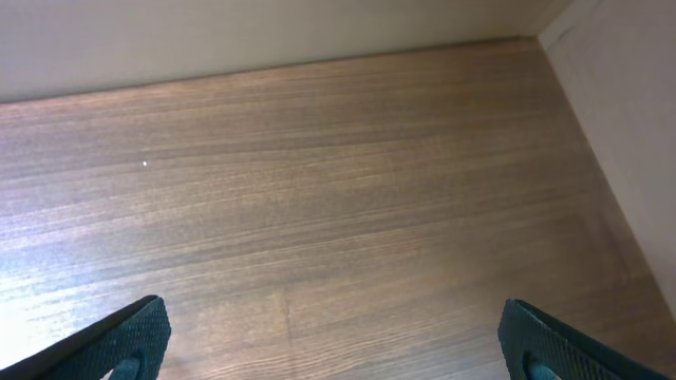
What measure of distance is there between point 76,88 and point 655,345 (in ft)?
2.594

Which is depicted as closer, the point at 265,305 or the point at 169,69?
the point at 265,305

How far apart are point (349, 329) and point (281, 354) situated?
0.078 meters

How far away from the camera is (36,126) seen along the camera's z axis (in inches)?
15.70

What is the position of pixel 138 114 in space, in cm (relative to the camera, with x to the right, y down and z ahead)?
(-24.3, -9.2, 42.2)

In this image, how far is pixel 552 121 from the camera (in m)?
0.516

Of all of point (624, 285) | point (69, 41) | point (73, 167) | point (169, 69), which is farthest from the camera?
point (624, 285)

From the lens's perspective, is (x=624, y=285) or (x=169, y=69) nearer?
(x=169, y=69)

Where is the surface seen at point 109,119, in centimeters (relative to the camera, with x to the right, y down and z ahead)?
(-27.5, -8.5, 41.4)

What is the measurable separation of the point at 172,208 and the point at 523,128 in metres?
0.492

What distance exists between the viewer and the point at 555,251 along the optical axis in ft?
1.480

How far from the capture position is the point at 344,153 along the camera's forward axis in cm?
44.8

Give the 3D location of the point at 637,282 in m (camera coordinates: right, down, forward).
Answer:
(0.406, 0.125, 0.455)

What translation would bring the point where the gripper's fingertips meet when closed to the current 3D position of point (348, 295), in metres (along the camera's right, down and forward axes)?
(0.015, 0.087, 0.300)

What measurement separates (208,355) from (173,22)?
0.352 meters

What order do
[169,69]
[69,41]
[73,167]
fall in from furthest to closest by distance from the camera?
[169,69]
[73,167]
[69,41]

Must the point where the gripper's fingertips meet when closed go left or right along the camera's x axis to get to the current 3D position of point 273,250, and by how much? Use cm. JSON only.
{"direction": "left", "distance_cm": 7.1}

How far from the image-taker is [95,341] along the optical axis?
0.220 ft

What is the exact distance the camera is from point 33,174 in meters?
0.383

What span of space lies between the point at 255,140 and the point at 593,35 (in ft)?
1.613

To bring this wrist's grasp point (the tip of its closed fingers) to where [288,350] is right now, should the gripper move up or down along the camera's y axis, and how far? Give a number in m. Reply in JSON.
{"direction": "down", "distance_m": 0.140}

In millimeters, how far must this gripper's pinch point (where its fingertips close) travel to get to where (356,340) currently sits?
317

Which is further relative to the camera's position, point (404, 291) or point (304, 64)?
point (304, 64)

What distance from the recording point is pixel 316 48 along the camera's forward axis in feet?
1.499

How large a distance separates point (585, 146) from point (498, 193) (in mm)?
178

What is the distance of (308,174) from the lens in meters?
0.432

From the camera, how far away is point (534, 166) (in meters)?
0.487
